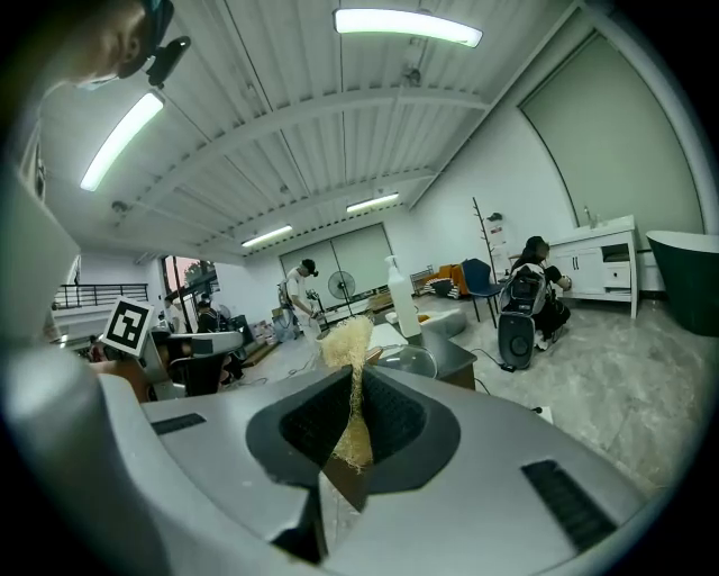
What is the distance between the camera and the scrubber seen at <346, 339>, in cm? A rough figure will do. Looks like 13 cm.
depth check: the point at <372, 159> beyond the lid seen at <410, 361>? yes
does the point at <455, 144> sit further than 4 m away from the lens no
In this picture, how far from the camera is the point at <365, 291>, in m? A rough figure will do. Roughly 4.83 m from the viewpoint.
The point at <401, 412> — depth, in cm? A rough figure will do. About 7 cm.
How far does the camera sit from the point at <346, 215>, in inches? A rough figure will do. Maybe 183 in.
